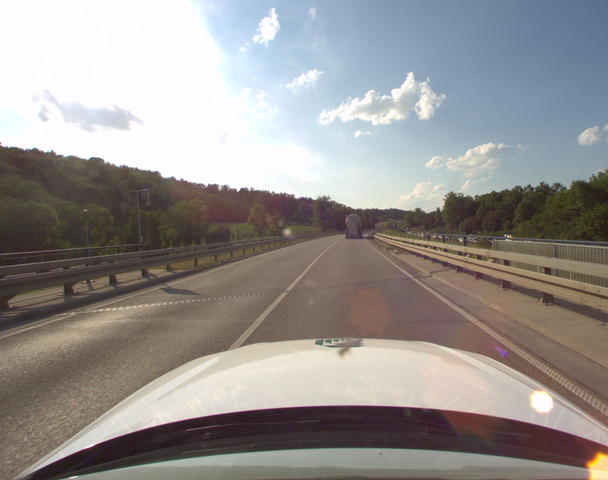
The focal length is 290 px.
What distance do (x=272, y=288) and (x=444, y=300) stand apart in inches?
170

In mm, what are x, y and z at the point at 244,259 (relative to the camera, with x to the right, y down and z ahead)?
(-3122, 1009, 16336)

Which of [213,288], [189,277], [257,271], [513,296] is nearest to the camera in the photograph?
[513,296]

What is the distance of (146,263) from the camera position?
10099 millimetres

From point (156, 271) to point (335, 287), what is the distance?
7.50 m

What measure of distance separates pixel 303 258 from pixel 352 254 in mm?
3364

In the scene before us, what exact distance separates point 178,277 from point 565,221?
3197 inches

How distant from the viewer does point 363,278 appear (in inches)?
360

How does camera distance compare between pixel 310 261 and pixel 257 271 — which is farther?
pixel 310 261

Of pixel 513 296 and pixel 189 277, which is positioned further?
pixel 189 277

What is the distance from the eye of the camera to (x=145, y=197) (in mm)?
11804

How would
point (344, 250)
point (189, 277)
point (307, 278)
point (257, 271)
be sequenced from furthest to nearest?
point (344, 250) → point (257, 271) → point (189, 277) → point (307, 278)

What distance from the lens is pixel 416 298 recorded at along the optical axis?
6.34m

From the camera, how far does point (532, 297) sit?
5339 mm

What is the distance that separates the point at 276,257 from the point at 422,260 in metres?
8.24

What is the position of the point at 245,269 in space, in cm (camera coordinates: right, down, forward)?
(-230, 115, 1235)

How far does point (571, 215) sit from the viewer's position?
195 feet

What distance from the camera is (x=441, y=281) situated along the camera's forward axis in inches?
322

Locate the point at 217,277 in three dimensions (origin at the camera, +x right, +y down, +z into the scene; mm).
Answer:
(-2864, 1232, 10479)

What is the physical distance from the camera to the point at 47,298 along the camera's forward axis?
7432mm

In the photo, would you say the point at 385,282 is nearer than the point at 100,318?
No

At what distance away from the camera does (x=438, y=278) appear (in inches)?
331

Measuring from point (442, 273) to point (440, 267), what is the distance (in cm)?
125
